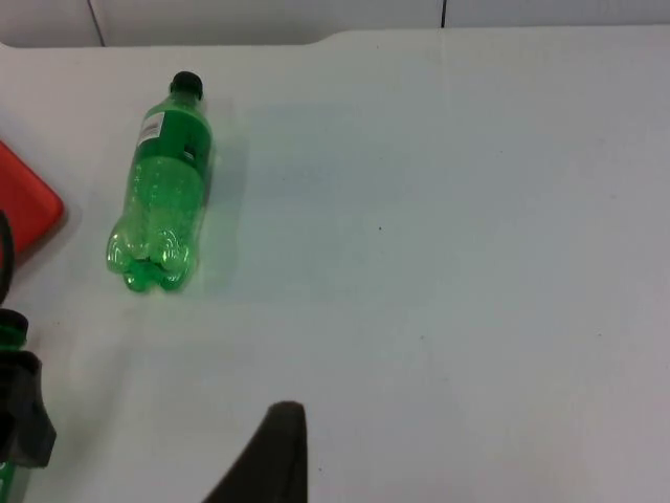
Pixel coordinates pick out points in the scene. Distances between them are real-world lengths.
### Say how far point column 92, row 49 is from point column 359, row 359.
Roughly 50.2 centimetres.

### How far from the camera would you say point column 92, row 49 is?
Looks like 72.0 centimetres.

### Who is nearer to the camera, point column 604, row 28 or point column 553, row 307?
Point column 553, row 307.

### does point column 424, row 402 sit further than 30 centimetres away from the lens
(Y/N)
Y

